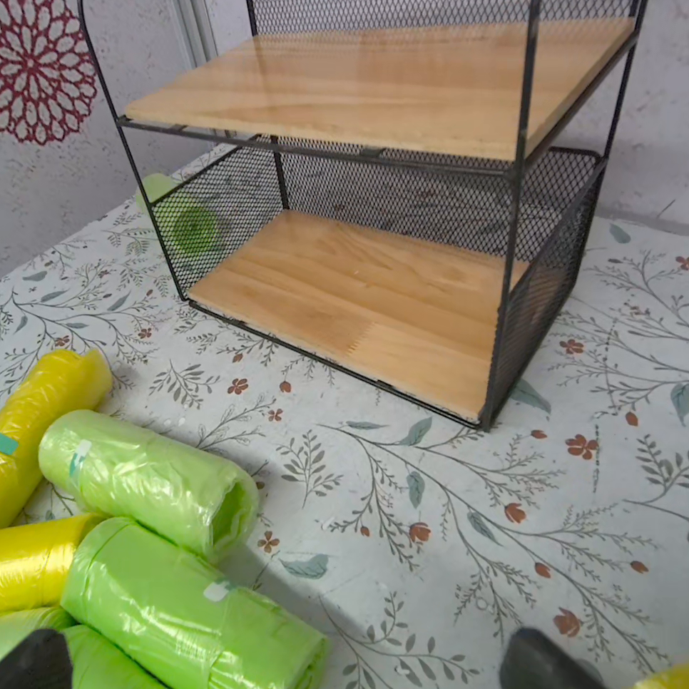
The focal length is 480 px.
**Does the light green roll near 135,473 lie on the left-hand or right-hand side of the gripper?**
Left

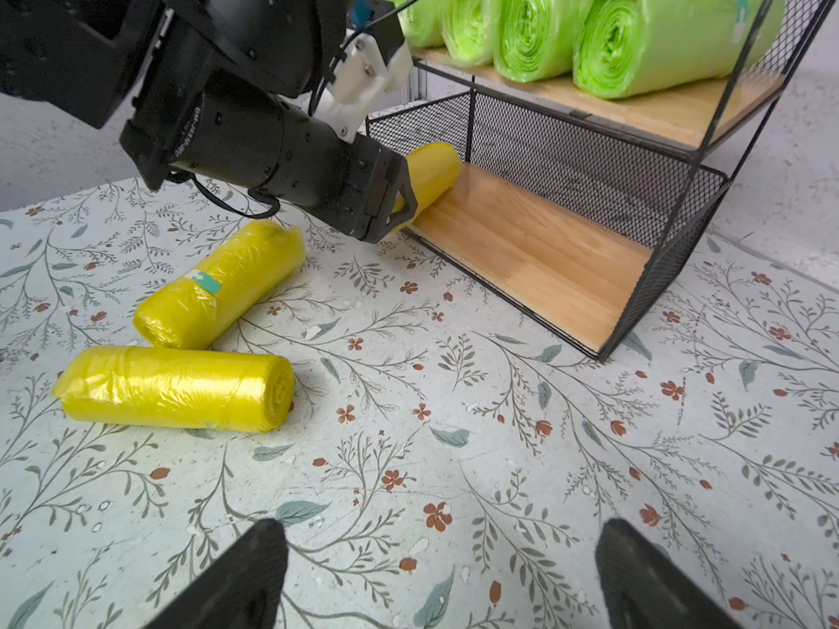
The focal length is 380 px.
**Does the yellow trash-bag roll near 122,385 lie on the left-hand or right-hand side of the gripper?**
Left

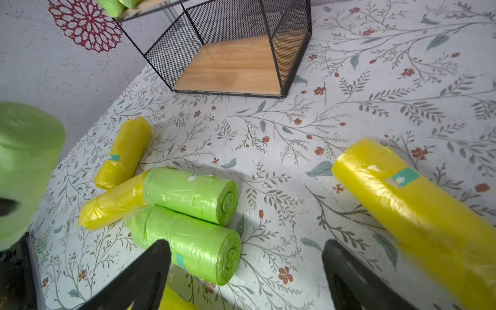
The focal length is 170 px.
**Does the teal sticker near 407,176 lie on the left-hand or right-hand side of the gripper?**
Right

